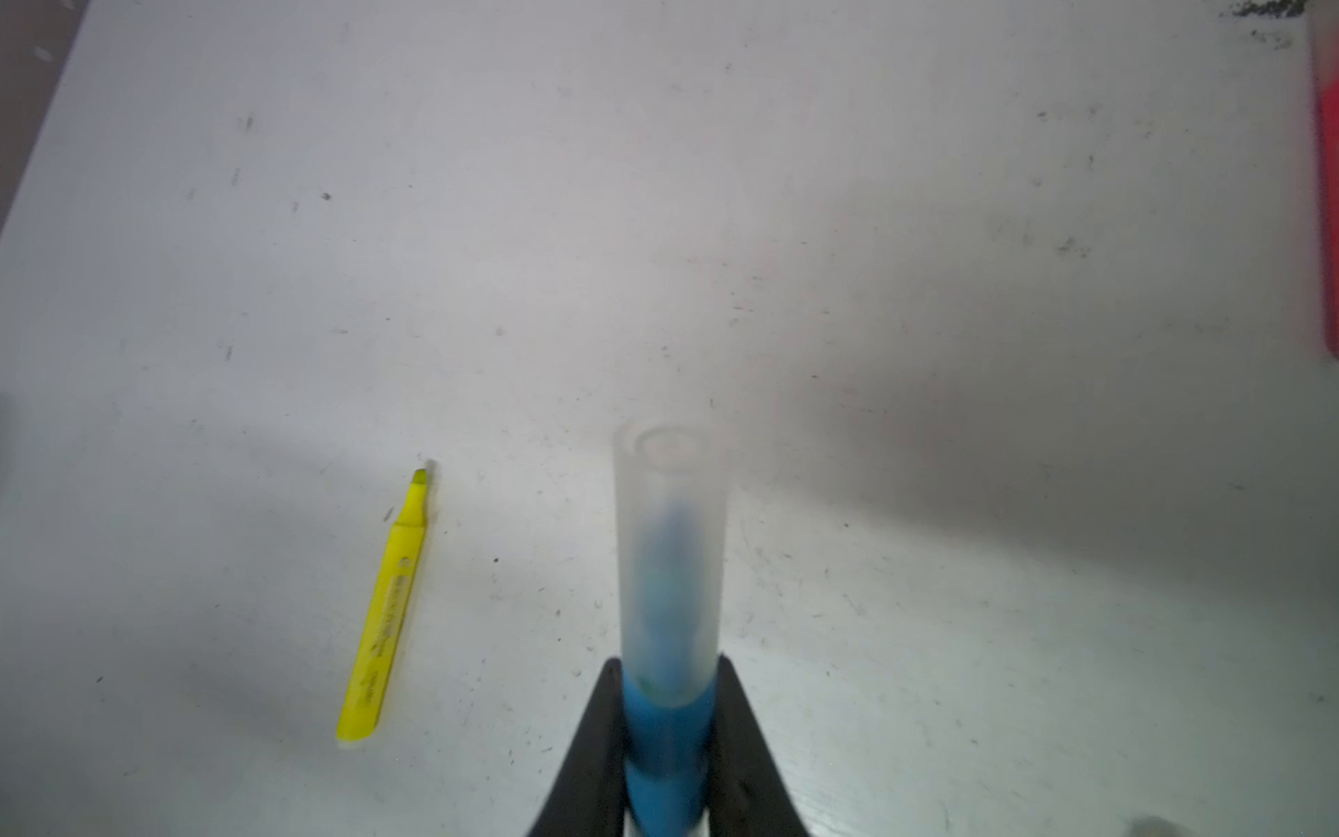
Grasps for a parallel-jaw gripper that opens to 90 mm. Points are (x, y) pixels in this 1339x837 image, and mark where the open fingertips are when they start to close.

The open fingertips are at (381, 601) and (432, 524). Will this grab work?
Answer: No

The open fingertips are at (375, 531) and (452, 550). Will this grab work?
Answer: Yes

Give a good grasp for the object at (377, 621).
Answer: [[370, 587], [425, 607]]

